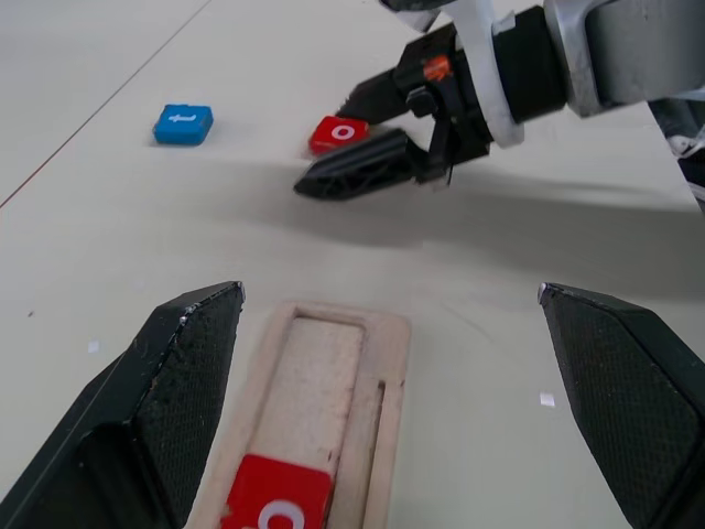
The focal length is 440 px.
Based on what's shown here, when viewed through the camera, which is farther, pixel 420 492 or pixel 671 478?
pixel 420 492

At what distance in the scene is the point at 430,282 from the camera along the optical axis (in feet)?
0.670

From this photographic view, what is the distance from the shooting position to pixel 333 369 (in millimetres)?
173

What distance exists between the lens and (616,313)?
0.076 m

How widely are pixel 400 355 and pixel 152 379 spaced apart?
0.417 ft

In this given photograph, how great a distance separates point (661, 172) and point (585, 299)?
24.0 centimetres

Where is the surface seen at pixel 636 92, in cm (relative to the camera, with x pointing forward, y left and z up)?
(16.5, -10.9, 6.7)

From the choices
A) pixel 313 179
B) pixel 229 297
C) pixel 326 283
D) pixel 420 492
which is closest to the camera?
pixel 229 297

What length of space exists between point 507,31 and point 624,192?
13.0cm

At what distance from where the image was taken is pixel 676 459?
61 millimetres

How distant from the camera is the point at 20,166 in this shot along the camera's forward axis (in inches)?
10.23

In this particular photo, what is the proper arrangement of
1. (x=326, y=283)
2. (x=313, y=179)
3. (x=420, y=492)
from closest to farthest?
(x=420, y=492) → (x=326, y=283) → (x=313, y=179)

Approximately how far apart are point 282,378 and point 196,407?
0.322 feet

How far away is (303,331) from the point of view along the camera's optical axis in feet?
0.607

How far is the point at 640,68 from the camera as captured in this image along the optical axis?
0.161 m

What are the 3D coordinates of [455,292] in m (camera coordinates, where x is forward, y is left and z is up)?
(0.201, -0.047, -0.012)

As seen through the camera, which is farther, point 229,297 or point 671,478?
point 229,297

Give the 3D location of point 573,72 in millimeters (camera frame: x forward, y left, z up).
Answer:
(171, -88, 77)

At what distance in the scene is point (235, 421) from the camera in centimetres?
15.8

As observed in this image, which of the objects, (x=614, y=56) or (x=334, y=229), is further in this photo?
(x=334, y=229)

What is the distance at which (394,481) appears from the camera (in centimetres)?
14.8

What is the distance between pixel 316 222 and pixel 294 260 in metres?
0.028

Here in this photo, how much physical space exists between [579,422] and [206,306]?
77mm
